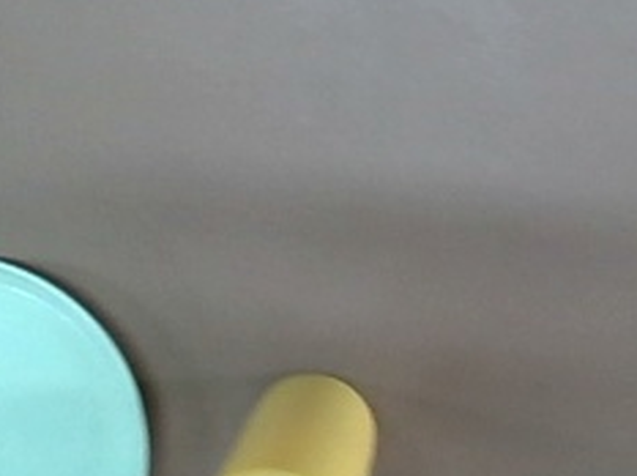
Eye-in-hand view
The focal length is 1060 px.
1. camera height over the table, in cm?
53.7 centimetres.
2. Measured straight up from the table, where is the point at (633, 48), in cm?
0.0 centimetres.
